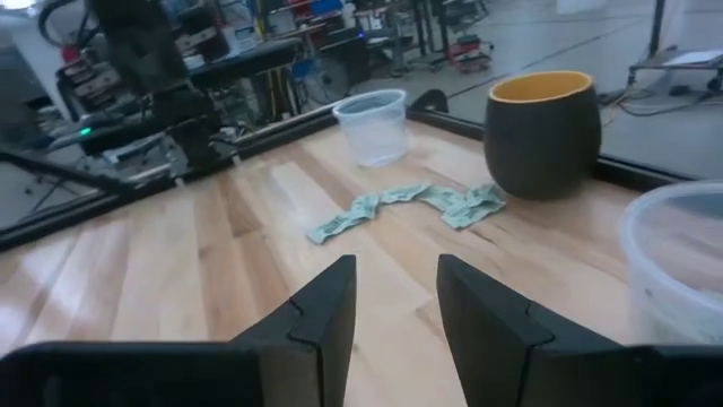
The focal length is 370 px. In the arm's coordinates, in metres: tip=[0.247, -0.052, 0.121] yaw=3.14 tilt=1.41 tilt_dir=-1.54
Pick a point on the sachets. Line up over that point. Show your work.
Sachets: pixel (397, 195)
Spot straight below the gripper: below the picture
Error right in the picture ≈ 0.002 m
Error up in the picture ≈ 0.302 m
Picture right, in the arm's axes = (cos(yaw), sin(yaw)) = (cos(3.14), sin(3.14)) = (-1.000, 0.002)
Picture up, in the arm's axes = (-sin(yaw), cos(yaw)) = (-0.002, -1.000)
Move = error right * picture right + error up * picture up = 0.002 * (-1.000, 0.002) + 0.302 * (-0.002, -1.000) = (-0.003, -0.302) m
Goal = tip + move = (0.247, -0.052) + (-0.003, -0.302) = (0.244, -0.354) m
Distance to move = sqrt((-0.003)^2 + (-0.302)^2) = 0.302 m
Lined up before moving (within 0.02 m)? 0.302 >= 0.02, so no
